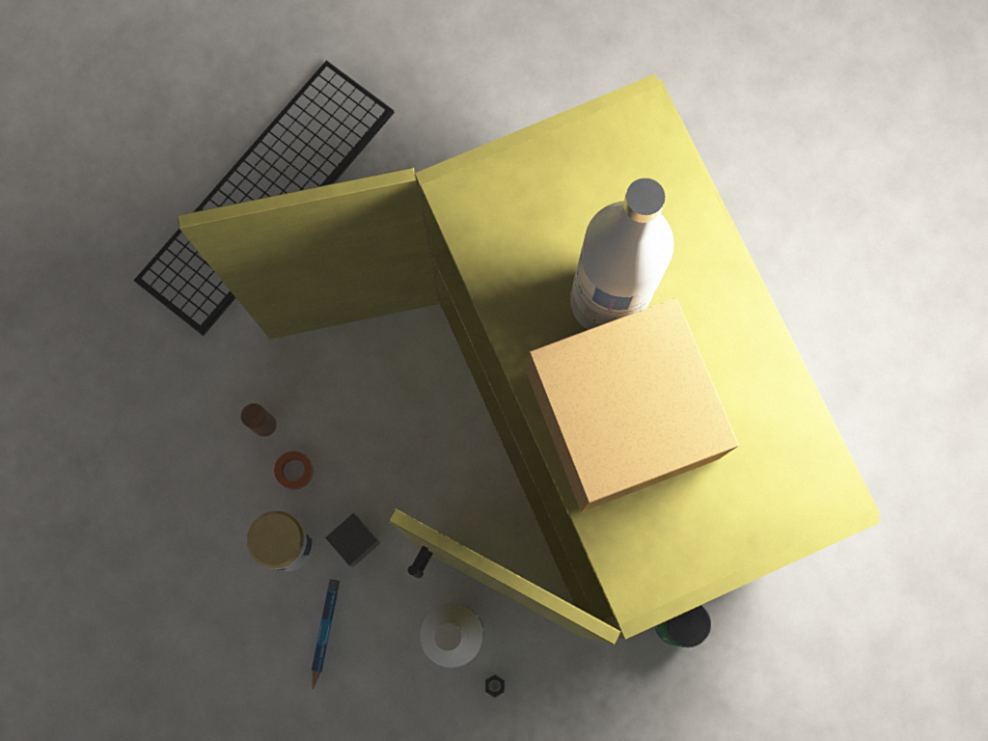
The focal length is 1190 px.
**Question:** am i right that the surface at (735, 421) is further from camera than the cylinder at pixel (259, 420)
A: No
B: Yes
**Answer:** A: No

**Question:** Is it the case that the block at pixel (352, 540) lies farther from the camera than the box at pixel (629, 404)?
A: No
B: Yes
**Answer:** B: Yes

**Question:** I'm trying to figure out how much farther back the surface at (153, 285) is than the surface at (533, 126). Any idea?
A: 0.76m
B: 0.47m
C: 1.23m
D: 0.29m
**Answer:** B: 0.47m

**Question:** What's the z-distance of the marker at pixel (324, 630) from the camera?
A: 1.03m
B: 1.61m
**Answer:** B: 1.61m

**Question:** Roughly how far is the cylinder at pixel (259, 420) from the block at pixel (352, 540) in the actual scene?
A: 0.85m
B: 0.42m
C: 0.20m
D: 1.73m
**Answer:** C: 0.20m

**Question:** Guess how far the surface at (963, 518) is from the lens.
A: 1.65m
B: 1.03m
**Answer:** A: 1.65m

